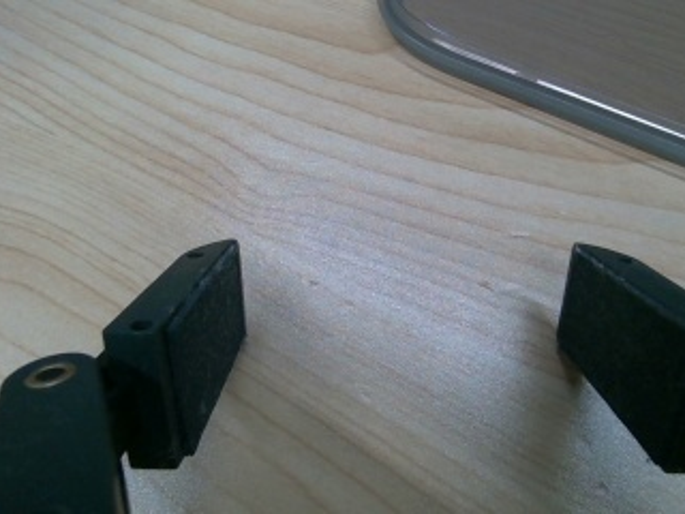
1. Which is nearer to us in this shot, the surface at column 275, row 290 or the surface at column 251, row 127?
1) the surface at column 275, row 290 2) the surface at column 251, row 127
1
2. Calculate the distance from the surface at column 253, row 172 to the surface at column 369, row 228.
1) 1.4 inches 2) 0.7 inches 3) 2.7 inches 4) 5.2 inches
1
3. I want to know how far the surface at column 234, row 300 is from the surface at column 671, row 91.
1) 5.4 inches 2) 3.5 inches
1
